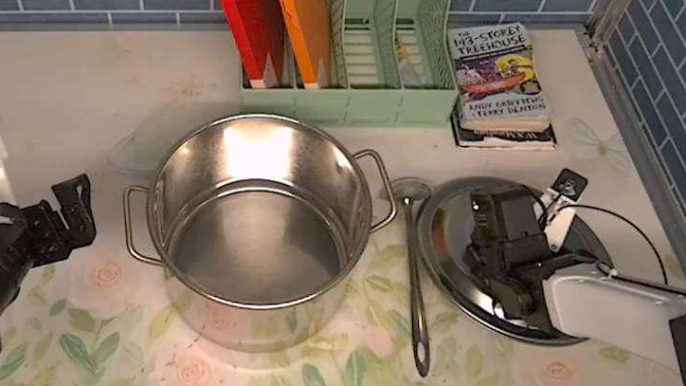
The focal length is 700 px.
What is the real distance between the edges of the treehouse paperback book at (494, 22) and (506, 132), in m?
0.207
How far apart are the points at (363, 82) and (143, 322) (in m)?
0.521
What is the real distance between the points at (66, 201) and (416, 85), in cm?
65.0
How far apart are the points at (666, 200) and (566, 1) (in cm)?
37.5
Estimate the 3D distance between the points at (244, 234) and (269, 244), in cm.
4.1
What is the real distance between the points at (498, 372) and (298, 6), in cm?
52.3
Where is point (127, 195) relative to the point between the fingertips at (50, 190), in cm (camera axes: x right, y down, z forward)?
7.9, 1.2, 3.9
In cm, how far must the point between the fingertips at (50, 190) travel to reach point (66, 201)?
9.6
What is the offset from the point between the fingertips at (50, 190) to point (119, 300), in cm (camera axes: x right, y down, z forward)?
5.3, 16.4, 13.5
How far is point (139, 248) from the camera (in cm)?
78.1
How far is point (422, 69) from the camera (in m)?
1.175
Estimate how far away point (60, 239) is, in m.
0.682
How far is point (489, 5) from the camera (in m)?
1.241
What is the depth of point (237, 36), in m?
0.968
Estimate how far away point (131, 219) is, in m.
0.799
